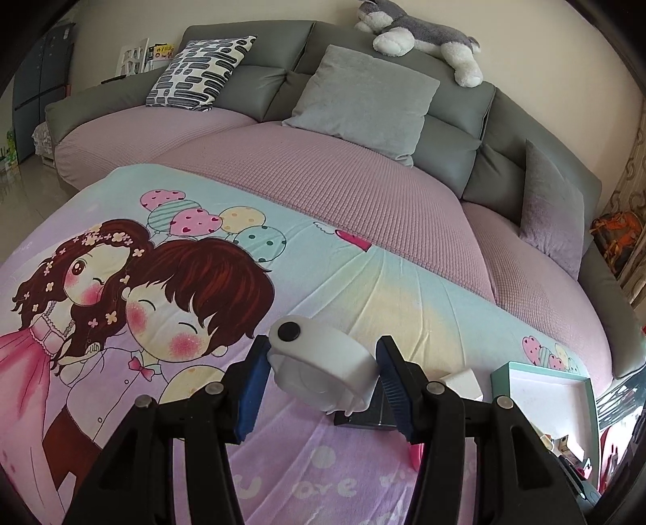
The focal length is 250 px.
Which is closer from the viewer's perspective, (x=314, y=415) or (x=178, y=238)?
(x=314, y=415)

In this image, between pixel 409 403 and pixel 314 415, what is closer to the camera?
pixel 409 403

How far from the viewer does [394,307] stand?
25.8 cm

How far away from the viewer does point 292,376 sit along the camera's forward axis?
0.116m

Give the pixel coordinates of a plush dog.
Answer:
[424, 36]

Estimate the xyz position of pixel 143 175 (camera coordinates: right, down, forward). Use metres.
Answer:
(-0.297, -0.171, 0.309)

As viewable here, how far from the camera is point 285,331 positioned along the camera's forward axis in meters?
0.101

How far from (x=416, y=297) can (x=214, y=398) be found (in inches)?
10.08

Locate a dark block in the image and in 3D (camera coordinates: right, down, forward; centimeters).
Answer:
(365, 416), at (3.0, 9.6, 15.2)

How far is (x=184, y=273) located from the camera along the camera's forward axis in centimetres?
21.3

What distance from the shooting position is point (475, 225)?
2.053 feet

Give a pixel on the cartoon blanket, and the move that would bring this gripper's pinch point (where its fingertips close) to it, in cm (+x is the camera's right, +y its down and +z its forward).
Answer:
(363, 291), offset (4.4, -2.1, 13.1)

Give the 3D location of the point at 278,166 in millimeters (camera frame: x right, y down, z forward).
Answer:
(-82, -209, 430)

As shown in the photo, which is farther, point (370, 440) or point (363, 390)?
point (370, 440)

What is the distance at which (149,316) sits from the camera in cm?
17.6

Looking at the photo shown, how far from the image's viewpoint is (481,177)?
0.707 metres

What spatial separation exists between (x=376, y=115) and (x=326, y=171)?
12.76 inches

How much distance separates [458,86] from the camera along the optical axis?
1.962 ft

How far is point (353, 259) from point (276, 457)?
0.225 meters

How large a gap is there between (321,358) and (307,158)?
47.9cm

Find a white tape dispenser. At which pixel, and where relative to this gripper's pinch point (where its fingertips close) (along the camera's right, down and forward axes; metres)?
(323, 363), offset (0.001, -0.002, -0.039)
